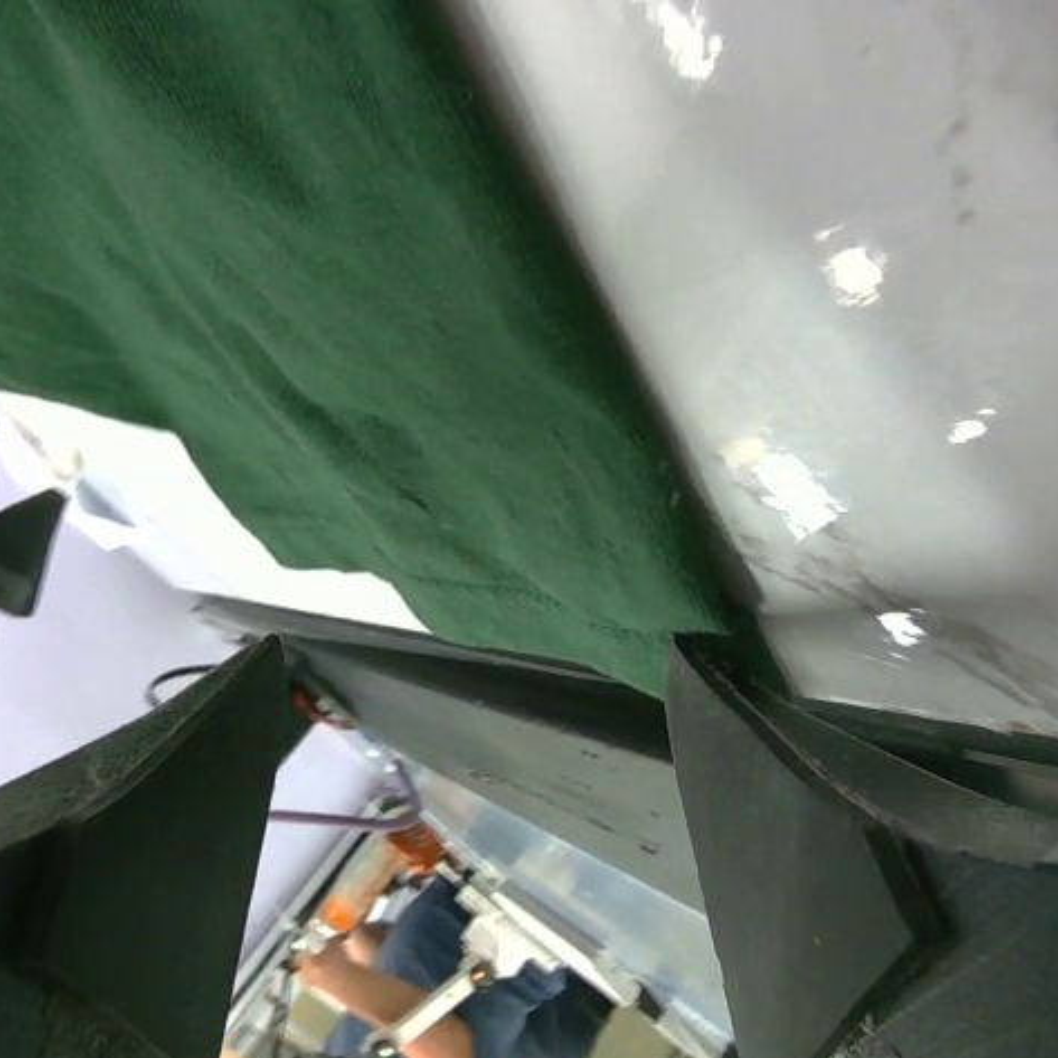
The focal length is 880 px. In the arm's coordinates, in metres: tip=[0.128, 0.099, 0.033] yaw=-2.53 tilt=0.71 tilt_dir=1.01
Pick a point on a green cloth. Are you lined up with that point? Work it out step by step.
Green cloth: at (244, 224)
Spot straight below the gripper: (535, 586)
Gap right in the picture ≈ -0.050 m
Gap up in the picture ≈ 0.057 m
Picture right, in the arm's axes = (cos(yaw), sin(yaw)) = (cos(-2.53), sin(-2.53)) = (-0.819, -0.574)
Picture up, in the arm's axes = (-sin(yaw), cos(yaw)) = (0.574, -0.819)
Move = gap right × picture right + gap up × picture up = -0.050 × (-0.819, -0.574) + 0.057 × (0.574, -0.819) = (0.074, -0.018) m
New position = tip + move = (0.128, 0.099) + (0.074, -0.018) = (0.202, 0.081) m
Distance to move = √(0.074² + (-0.018)²) = 0.076 m
Lined up (within 0.02 m)? 0.076 ≥ 0.02, so no
